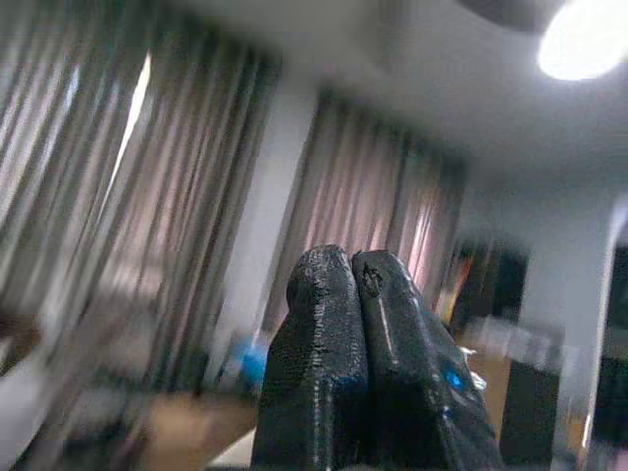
| pixel (347, 327) z distance from camera (cm) | 7 |
| pixel (314, 303) z distance from camera (cm) | 7 |
| pixel (30, 444) z distance from camera (cm) | 93 |
| pixel (56, 423) z distance from camera (cm) | 96 |
| pixel (381, 374) z distance from camera (cm) | 6 |
| pixel (39, 433) z distance from camera (cm) | 94 |
| pixel (404, 270) distance to camera (cm) | 8 |
